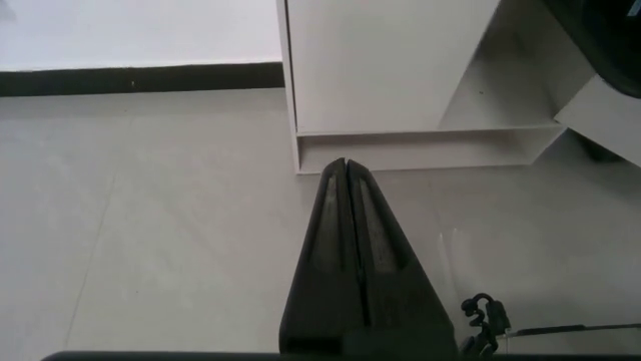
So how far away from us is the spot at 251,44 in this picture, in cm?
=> 73.6
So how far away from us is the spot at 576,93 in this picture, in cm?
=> 55.4
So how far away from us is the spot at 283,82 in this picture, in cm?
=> 81.8
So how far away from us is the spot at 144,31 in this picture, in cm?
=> 69.4
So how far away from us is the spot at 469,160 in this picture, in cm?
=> 72.1
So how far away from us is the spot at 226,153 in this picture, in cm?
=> 73.4
